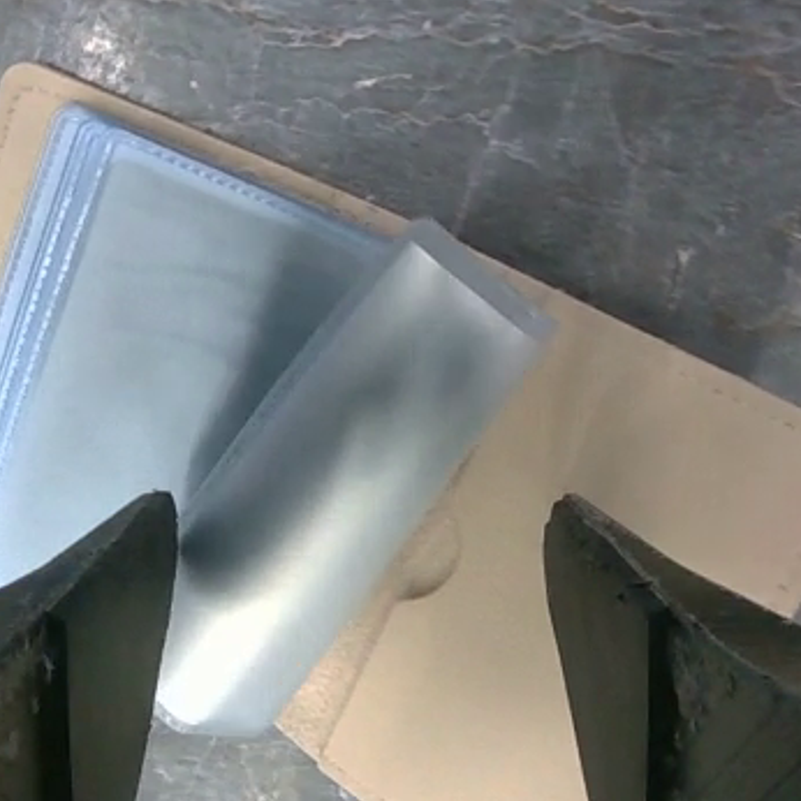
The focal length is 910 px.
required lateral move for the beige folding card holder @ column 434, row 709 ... right
